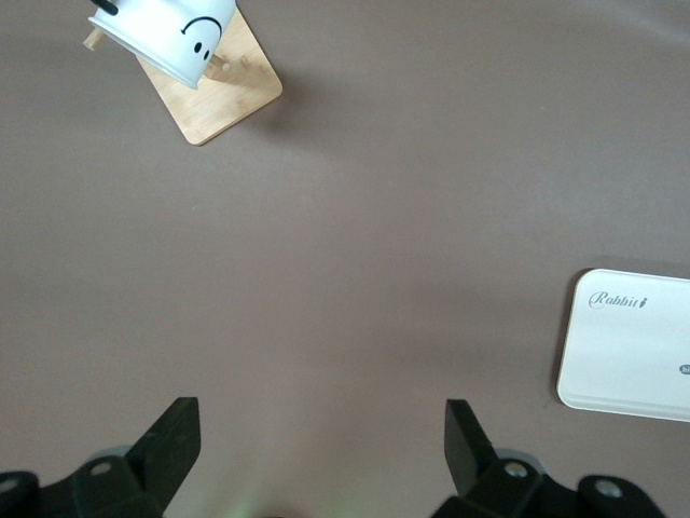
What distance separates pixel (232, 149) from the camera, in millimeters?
615 mm.

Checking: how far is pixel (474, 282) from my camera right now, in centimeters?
63.3 cm.

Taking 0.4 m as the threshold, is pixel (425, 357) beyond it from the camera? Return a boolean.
True

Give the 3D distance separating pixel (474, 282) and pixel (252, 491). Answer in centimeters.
49.0 cm.

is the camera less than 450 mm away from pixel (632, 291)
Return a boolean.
False

